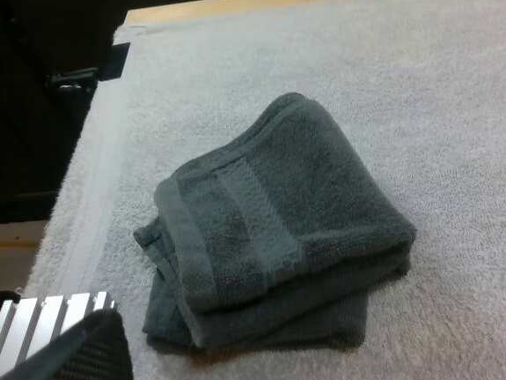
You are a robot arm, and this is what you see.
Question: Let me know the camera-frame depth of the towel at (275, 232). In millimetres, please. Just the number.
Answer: 329

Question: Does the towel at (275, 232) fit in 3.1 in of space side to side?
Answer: No

